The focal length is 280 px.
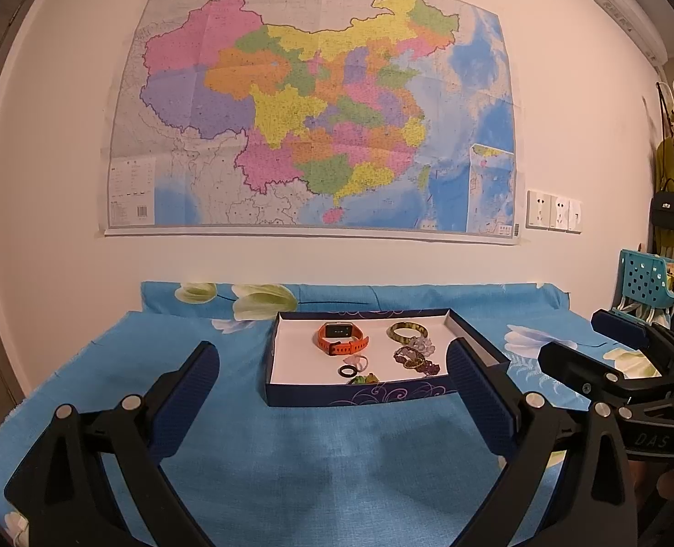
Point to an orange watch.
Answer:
[342,338]

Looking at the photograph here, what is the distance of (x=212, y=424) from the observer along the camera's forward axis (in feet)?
0.758

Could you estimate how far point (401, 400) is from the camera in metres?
0.288

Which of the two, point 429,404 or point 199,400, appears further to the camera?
point 429,404

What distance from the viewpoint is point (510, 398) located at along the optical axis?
0.218 feet

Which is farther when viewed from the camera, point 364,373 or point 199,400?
point 364,373

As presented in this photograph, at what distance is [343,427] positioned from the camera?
25.0 cm

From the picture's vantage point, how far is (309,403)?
0.274 m

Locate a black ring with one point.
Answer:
(346, 371)

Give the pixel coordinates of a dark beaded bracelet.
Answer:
(416, 360)

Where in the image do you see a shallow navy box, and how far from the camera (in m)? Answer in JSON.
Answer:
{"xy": [375, 395], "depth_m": 0.279}

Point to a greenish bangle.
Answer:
(407, 331)

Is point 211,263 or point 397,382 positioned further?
point 211,263

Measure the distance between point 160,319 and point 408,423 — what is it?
0.426 meters

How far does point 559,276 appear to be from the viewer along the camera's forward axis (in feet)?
1.966

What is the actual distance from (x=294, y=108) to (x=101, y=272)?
55.8 centimetres

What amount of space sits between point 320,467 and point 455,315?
345 mm

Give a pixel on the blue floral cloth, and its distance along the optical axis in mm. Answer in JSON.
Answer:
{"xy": [283, 461], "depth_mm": 201}

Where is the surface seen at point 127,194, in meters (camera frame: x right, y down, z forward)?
(-0.436, -0.160, 0.451)

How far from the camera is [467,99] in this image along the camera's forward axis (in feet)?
1.530

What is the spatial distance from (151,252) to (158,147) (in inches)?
8.50

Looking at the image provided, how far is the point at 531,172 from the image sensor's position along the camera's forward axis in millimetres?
521

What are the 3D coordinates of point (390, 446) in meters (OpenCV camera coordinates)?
(0.050, 0.162, 0.225)
